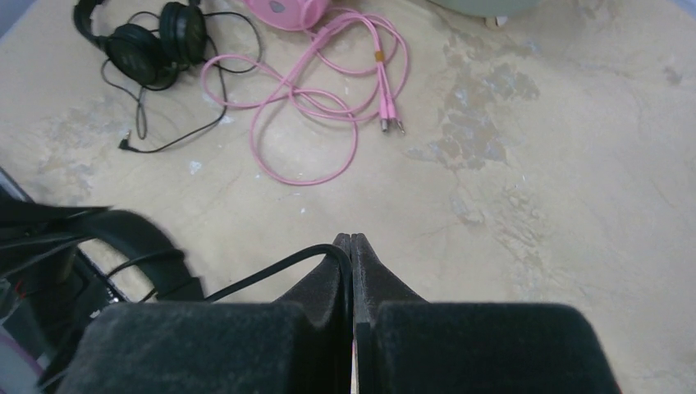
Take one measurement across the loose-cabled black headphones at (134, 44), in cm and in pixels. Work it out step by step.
True size: about 12.8 cm
Edge pixels: (93, 44), (205, 44)
Size in pixels = 205 - 93 = 112 px
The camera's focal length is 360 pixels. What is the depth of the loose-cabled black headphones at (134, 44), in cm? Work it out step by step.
Depth = focal length * true size / size in pixels = 360 * 12.8 / 112 = 41.1 cm
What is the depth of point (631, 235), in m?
0.396
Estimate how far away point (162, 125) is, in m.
0.459
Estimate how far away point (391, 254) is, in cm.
42.0
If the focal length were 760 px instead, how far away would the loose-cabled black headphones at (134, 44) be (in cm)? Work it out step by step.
Depth = focal length * true size / size in pixels = 760 * 12.8 / 112 = 86.9 cm
